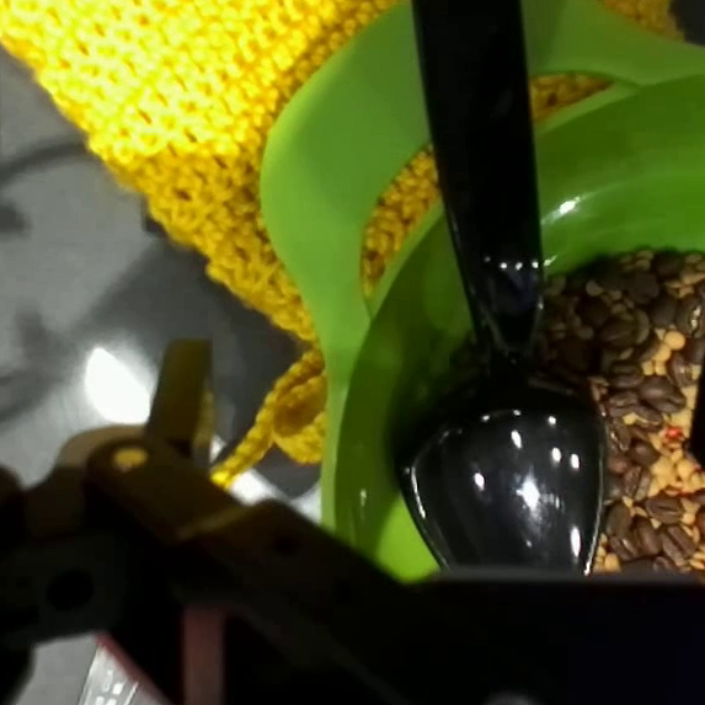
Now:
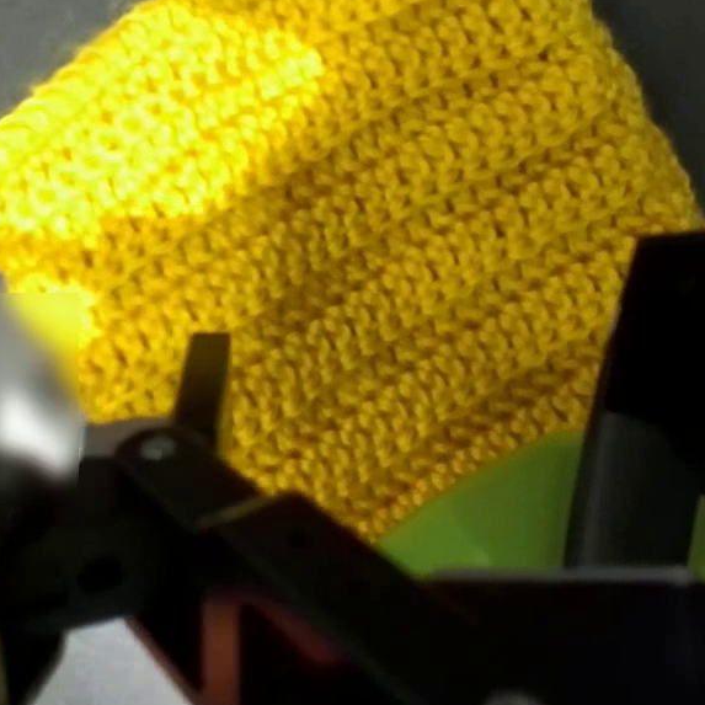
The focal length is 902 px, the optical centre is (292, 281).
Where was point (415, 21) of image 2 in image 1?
out of view
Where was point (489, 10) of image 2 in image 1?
out of view
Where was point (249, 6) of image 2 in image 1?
out of view
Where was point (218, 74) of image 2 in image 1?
out of view
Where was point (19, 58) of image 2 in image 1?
out of view
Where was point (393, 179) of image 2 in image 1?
out of view
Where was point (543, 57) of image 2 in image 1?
out of view
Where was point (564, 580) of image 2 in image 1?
on the gripper
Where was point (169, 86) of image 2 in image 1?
out of view
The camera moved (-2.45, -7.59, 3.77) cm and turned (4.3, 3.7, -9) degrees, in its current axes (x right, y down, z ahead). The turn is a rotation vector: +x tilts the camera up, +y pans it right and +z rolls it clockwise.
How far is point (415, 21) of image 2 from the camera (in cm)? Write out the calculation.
Match in image 1: out of view, so can't triangulate
Estimated depth ~ 23.2 cm
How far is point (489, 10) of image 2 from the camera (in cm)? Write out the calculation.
Match in image 1: out of view, so can't triangulate
Estimated depth ~ 22.9 cm
